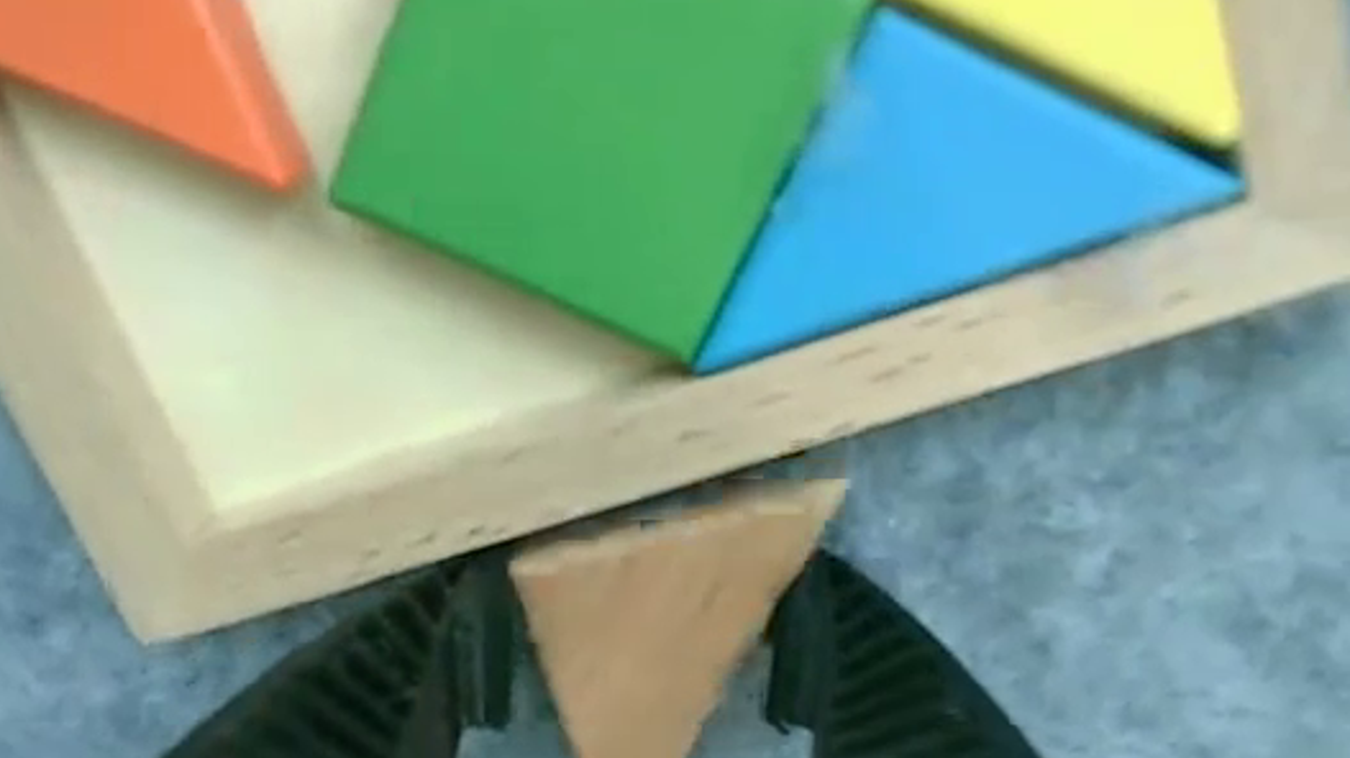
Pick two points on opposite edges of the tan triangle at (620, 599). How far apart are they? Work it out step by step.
Actual span ≈ 2.4 cm
Opposite edges: (530, 544), (736, 669)
Apparent span = √((736 − 530)² + (669 − 544)²) = 241 px
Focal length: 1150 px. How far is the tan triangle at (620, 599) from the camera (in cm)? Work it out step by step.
Distance from the camera = focal length × actual span / apparent span = 1150 × 2.4 / 241 = 11.5 cm
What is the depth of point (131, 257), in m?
0.113
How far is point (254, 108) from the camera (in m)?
0.102
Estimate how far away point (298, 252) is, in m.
0.112
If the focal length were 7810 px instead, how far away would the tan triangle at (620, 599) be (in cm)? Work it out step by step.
Distance from the camera = focal length × actual span / apparent span = 7810 × 2.4 / 241 = 77.8 cm
